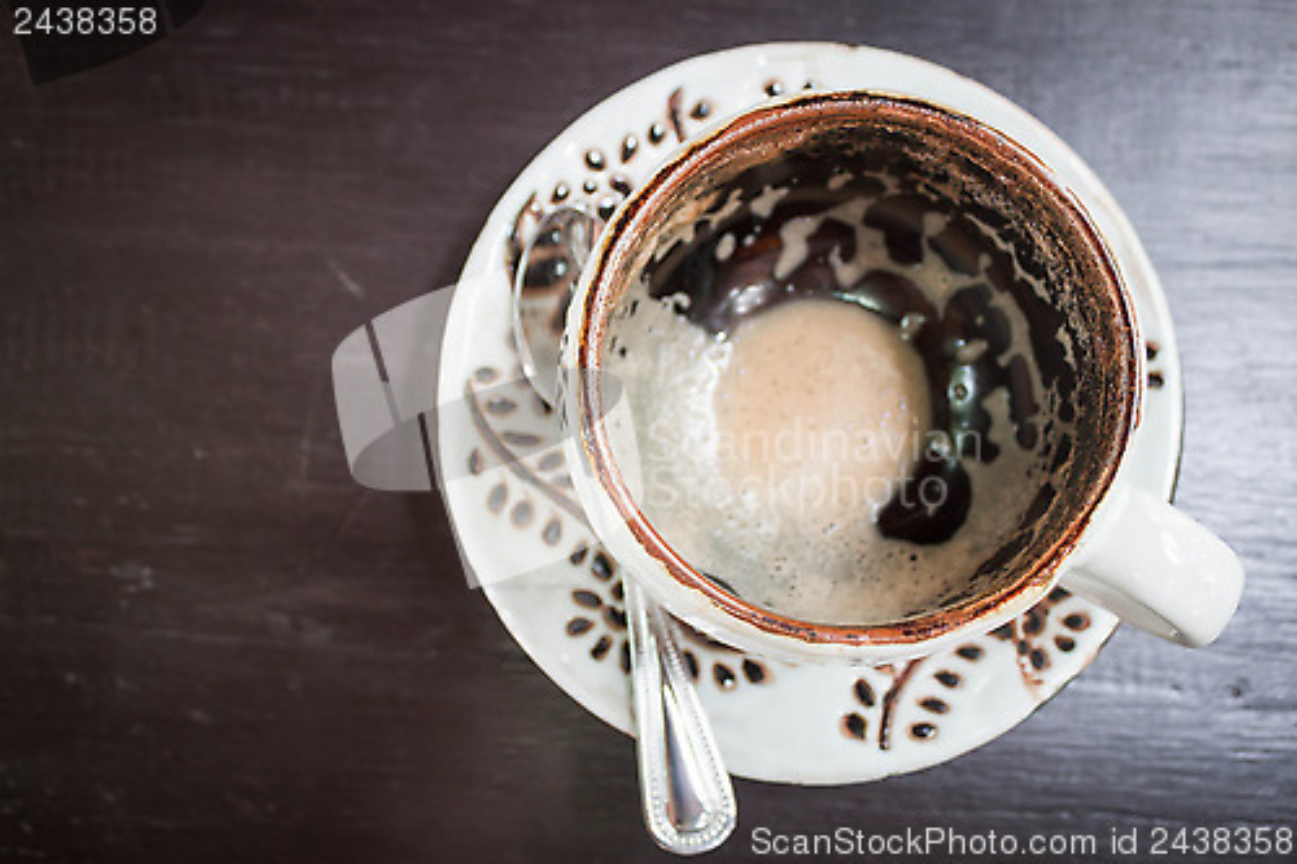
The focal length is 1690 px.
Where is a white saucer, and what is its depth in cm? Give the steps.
Pixel: (584, 579)
Opposite edges: (569, 128), (906, 766)
Size in pixels = √((906 - 569)² + (766 - 128)²) = 722 px
Physical size ≈ 13.3 cm
Distance = focal length × physical size / size in pixels = 1690 × 13.3 / 722 = 31.1 cm
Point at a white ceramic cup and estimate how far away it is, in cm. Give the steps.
Pixel: (1090, 393)
Opposite edges: (613, 221), (1241, 585)
Size in pixels = √((1241 - 613)² + (585 - 221)²) = 726 px
Physical size ≈ 11.7 cm
Distance = focal length × physical size / size in pixels = 1690 × 11.7 / 726 = 27.2 cm
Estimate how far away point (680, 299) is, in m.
0.31
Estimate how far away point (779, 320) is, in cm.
32.1
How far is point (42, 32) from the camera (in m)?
0.36
